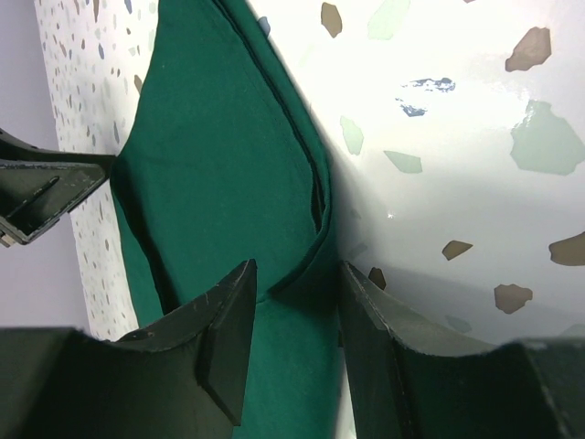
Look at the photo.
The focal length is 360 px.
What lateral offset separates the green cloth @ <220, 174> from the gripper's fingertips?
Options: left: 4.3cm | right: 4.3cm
left: 4.3cm
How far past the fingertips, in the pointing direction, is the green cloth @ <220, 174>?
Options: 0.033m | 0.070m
0.070m
